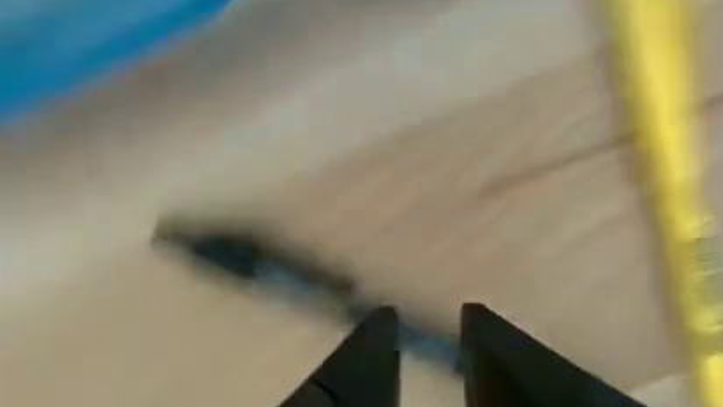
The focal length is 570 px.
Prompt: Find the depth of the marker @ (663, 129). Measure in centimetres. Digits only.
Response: 14.4

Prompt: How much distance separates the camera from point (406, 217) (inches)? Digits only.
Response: 6.3

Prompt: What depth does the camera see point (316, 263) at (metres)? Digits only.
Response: 0.162

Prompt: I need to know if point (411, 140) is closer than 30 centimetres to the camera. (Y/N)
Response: Y

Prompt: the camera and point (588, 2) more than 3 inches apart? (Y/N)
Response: Y

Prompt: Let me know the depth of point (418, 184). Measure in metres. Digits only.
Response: 0.158

